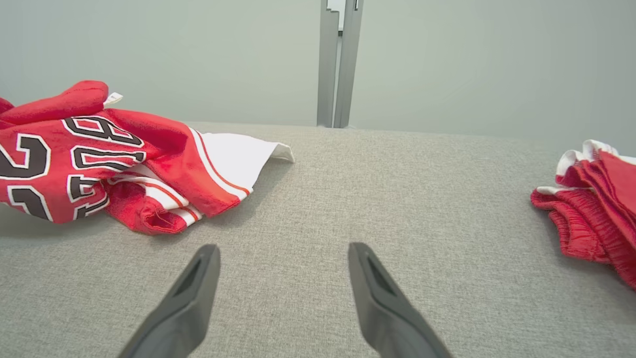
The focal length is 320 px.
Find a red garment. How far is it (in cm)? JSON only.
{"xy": [46, 155], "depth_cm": 26.4}
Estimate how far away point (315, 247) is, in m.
0.267
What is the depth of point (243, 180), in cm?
29.8
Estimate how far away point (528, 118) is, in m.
0.657
